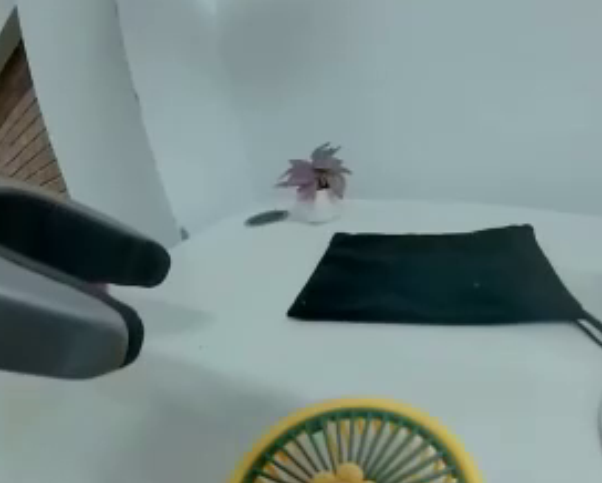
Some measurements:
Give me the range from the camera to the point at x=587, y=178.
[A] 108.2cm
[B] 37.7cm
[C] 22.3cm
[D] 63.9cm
[B]
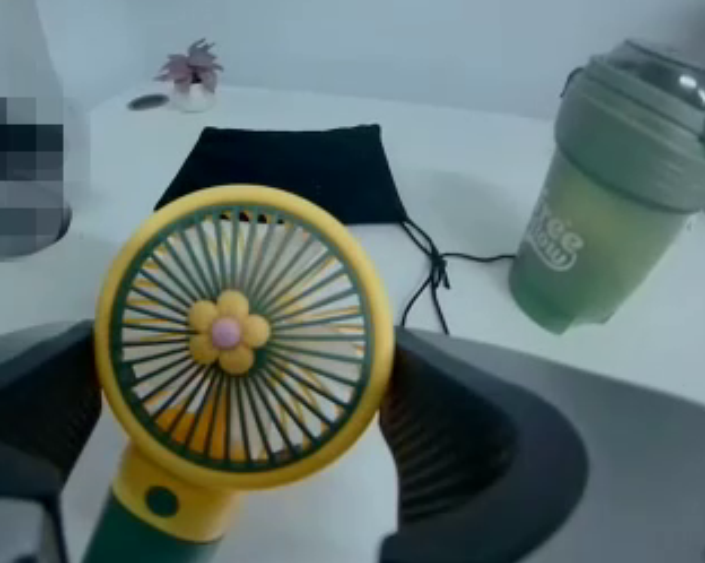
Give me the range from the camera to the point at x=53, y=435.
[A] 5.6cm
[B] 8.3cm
[A]
